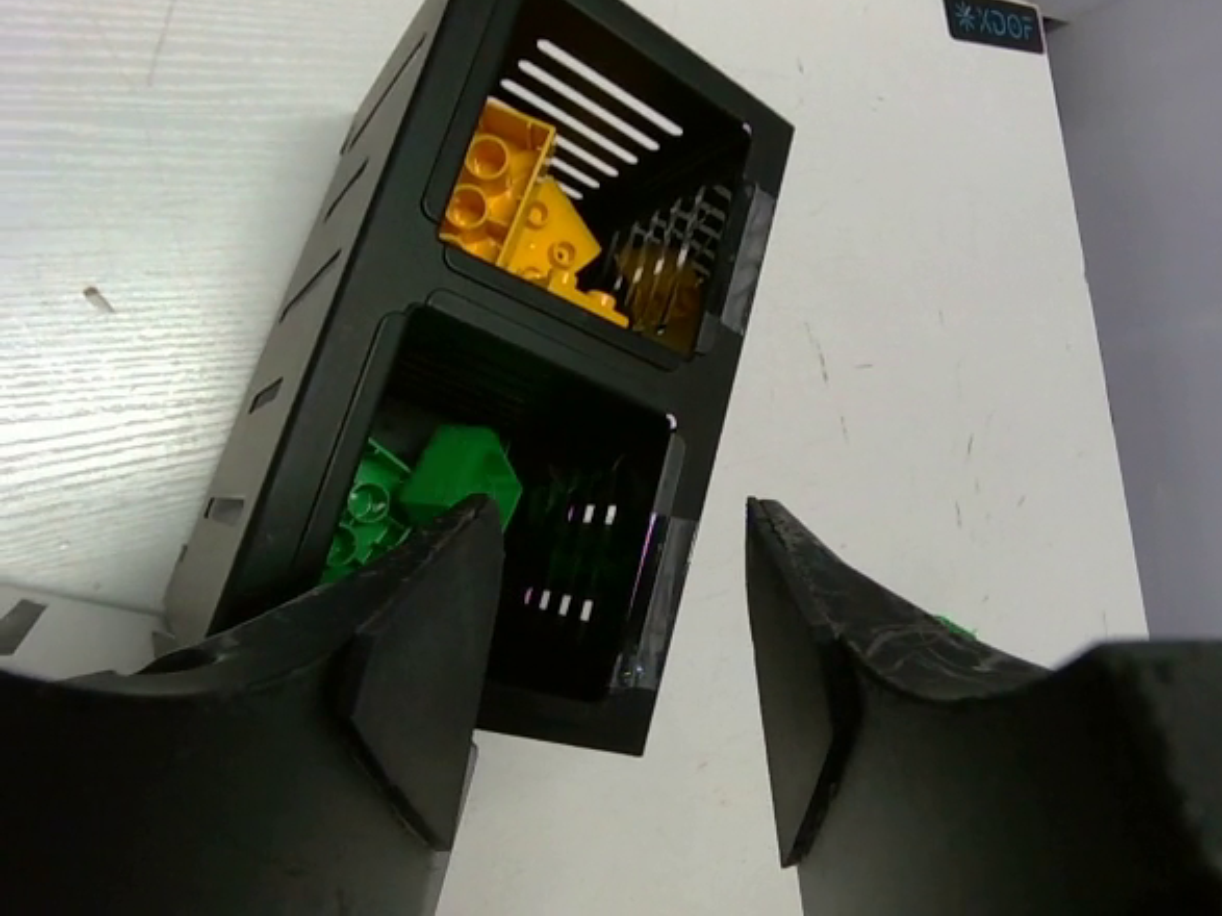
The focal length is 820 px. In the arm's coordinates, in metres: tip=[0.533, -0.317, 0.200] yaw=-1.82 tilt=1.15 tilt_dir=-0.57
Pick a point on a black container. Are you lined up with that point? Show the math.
Black container: pixel (400, 338)
Going straight down, the gripper lands at: (357, 534)
Gap right in the picture: about -0.028 m, after correcting for the viewing angle (in raw pixels, the point is right of the landing spot)
Gap up in the picture: about 0.039 m
Picture right, in the arm's axes = (cos(yaw), sin(yaw)) = (cos(-1.82), sin(-1.82)) = (-0.247, -0.969)
Picture up, in the arm's axes = (-sin(yaw), cos(yaw)) = (0.969, -0.247)
Move = gap right * picture right + gap up * picture up = -0.028 * (-0.247, -0.969) + 0.039 * (0.969, -0.247) = (0.045, 0.017) m
Goal = tip + move = (0.533, -0.317) + (0.045, 0.017) = (0.578, -0.300) m
Distance to move = sqrt(0.045^2 + 0.017^2) = 0.048 m
Lined up (within 0.02 m)? 0.048 >= 0.02, so no
